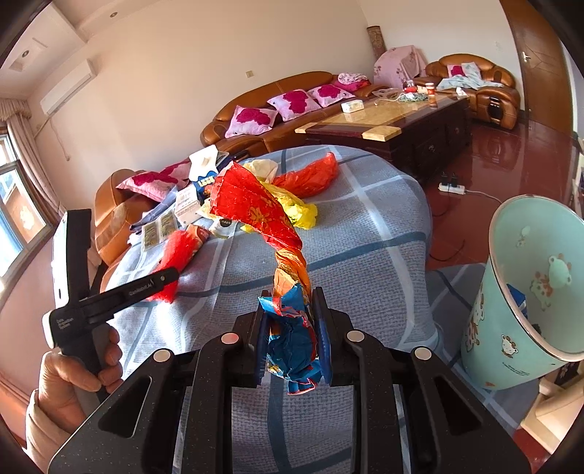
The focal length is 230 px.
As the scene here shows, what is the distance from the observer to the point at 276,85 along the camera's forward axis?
7.492 ft

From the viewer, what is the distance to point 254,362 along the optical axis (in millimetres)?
69

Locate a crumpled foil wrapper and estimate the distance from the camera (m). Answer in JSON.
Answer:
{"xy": [256, 208], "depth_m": 0.127}

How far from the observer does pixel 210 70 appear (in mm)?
2060

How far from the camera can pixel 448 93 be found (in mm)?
1217

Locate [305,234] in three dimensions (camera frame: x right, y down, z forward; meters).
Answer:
(0.018, -0.005, 0.258)

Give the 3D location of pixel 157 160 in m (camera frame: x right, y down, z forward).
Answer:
(-1.582, -0.960, 2.269)

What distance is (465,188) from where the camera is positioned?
1.016 meters

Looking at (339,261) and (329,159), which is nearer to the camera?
(339,261)

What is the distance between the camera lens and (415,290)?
6.04 inches

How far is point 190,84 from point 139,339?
2.879 metres

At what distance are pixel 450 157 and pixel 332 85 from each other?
1806 millimetres

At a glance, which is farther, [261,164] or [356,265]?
[261,164]

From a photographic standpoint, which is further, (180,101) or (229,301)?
(180,101)

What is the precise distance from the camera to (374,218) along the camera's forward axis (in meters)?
0.220

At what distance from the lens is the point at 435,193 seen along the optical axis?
1088 millimetres

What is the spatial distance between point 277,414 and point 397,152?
1100 millimetres

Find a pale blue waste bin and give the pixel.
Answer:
(526,292)

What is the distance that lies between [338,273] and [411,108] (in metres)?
1.403
